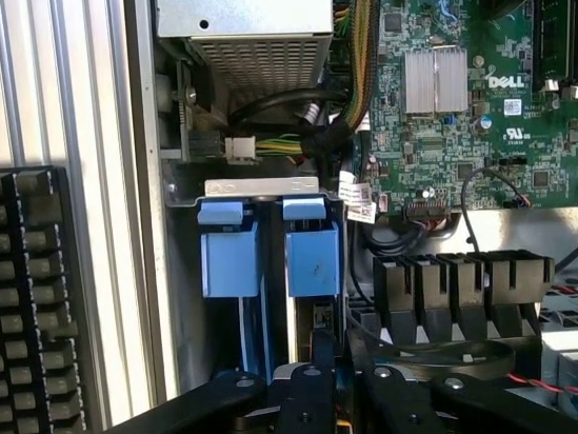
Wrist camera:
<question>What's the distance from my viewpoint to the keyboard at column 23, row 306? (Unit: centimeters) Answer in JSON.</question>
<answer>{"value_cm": 29.8}</answer>
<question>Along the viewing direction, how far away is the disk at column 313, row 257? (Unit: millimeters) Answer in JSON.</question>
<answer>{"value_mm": 166}</answer>
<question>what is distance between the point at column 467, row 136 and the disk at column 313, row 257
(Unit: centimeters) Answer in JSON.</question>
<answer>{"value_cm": 19.3}</answer>
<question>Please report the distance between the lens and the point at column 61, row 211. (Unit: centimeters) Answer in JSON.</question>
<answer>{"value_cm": 30.5}</answer>
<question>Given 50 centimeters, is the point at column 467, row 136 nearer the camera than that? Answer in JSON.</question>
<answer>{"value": true}</answer>
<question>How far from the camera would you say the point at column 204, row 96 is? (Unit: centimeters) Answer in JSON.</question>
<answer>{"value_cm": 18.8}</answer>
